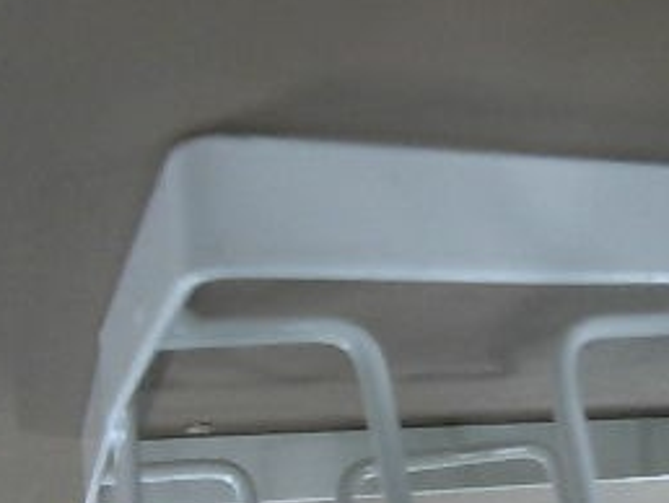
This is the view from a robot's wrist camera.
1. How far is the spot at pixel column 11, row 226 from me, looking through this camera?
[A] 136mm
[B] 282mm
A
2. How far is the spot at pixel column 426, row 68 from me, looking through this camera?
[A] 703mm
[B] 378mm
[C] 203mm
[D] 109mm
D
3. How far is the spot at pixel column 320, row 361 from me, looking through this camera?
[A] 192mm
[B] 318mm
A
4. How far is the spot at pixel column 470, row 37 from me, looking through this camera?
[A] 404mm
[B] 105mm
[C] 795mm
[D] 206mm
B
